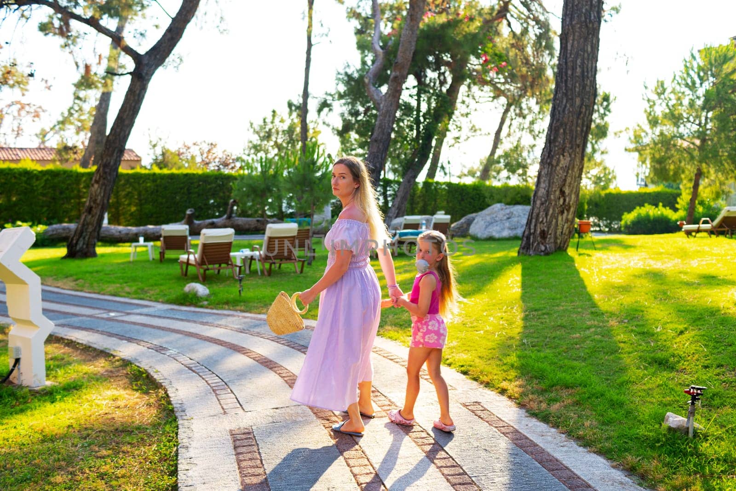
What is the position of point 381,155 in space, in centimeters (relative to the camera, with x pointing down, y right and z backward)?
(-237, 36, -1630)

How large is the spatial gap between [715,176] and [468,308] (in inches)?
714

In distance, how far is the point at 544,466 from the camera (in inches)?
133

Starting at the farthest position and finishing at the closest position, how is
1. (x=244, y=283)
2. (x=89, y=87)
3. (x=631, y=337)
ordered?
1. (x=89, y=87)
2. (x=244, y=283)
3. (x=631, y=337)

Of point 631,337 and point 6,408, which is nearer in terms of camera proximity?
point 6,408

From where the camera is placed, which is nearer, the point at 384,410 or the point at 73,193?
the point at 384,410

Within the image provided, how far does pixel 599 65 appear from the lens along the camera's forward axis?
1567 centimetres

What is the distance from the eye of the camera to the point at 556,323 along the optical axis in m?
6.62

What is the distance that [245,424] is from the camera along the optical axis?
13.3 feet

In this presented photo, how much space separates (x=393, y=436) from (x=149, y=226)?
19543 millimetres

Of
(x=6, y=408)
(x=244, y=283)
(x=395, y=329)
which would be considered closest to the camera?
(x=6, y=408)

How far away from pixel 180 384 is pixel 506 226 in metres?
16.2

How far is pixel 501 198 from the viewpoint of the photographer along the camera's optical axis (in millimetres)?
25750

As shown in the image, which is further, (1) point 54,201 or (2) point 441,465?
(1) point 54,201

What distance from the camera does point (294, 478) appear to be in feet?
10.6

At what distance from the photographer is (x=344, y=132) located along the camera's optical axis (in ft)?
81.5

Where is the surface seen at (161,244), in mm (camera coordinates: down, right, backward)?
(-33, -4891, -14672)

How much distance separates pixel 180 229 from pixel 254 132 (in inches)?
1081

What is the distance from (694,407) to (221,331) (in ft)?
16.7

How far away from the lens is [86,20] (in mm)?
15062

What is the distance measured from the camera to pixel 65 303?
9836 mm

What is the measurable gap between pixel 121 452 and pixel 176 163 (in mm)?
38615

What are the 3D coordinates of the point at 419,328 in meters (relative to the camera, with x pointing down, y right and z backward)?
(0.53, 0.33, -3.91)
